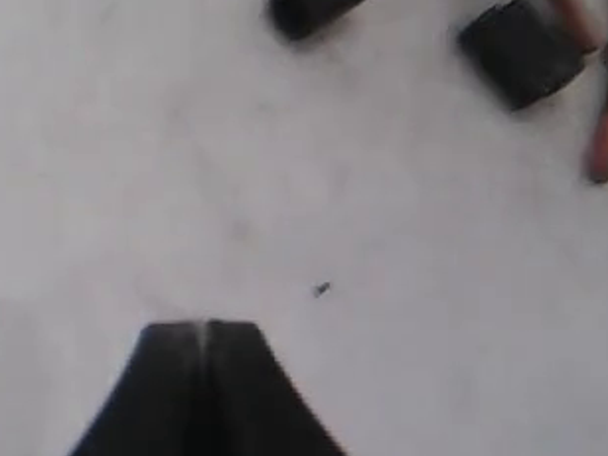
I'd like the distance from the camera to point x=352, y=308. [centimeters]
31.0
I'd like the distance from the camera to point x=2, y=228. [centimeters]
24.5
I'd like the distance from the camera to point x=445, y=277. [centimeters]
33.5
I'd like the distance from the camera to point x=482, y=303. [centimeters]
33.9
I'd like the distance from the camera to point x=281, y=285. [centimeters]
30.0
